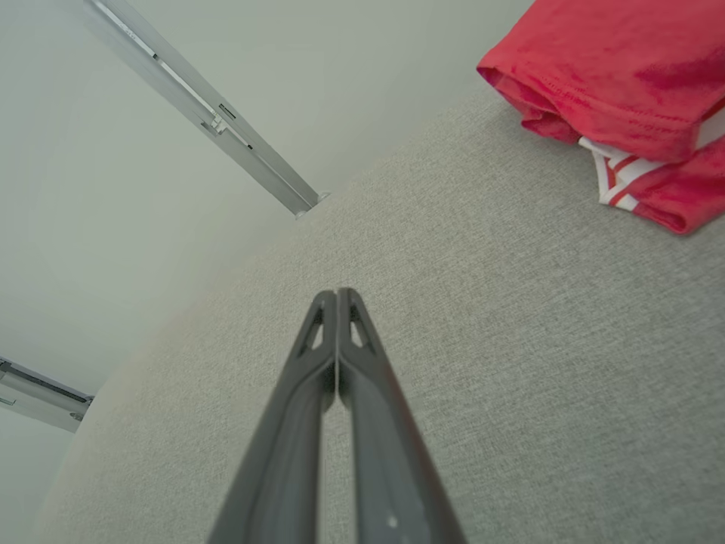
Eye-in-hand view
how far away is the spot at (337,366) from the camera in this shot
=> 80 mm
How far away does the spot at (522,304) sit from the point where this was shot?
=> 201 mm
the spot at (274,341) further from lens than the spot at (115,171)
=> no
depth from camera for the spot at (50,313)
=> 941 mm
The spot at (264,211) — depth?
=> 825 mm
